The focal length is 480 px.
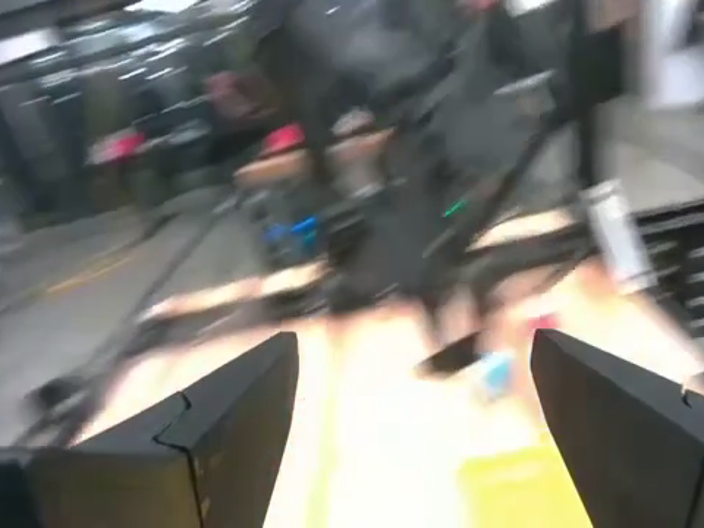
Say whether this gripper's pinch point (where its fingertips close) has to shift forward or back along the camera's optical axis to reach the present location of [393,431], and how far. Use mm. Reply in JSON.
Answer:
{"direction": "forward", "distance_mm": 377}

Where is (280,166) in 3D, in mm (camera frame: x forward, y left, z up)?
(2083, 305, 422)

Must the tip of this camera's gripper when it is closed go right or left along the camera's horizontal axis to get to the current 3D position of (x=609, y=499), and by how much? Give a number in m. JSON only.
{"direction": "right", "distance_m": 0.026}

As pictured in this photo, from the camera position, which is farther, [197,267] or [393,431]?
[197,267]

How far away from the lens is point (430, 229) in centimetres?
42.2

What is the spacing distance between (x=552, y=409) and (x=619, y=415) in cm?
2.2

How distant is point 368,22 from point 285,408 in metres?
0.468

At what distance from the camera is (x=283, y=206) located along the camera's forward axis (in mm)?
2242

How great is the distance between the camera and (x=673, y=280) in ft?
2.244

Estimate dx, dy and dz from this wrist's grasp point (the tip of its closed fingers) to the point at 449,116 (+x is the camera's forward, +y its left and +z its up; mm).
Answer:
(305, -70, 150)

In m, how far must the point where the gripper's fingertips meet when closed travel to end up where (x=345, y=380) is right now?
0.491

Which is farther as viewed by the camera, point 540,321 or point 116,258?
point 116,258

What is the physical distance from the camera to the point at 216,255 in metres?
3.787

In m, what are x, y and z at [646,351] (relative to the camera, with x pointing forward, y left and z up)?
(0.485, -0.314, -0.093)

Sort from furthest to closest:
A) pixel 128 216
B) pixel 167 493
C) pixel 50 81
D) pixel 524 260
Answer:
pixel 128 216, pixel 50 81, pixel 524 260, pixel 167 493

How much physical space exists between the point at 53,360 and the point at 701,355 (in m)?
3.463

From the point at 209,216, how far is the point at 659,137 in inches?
156.98

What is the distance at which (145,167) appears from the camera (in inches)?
187.27

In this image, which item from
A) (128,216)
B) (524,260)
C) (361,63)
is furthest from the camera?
(128,216)

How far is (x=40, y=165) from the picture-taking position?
4728 millimetres

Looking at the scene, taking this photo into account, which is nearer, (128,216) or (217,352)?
(217,352)

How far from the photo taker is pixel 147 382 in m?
0.695

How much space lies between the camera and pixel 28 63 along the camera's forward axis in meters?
4.334

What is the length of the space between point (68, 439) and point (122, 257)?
4.428 meters

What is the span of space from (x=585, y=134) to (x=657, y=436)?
2.096 feet

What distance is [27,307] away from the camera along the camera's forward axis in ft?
13.473

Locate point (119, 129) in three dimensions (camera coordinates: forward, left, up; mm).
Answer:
(4594, 2187, 1266)
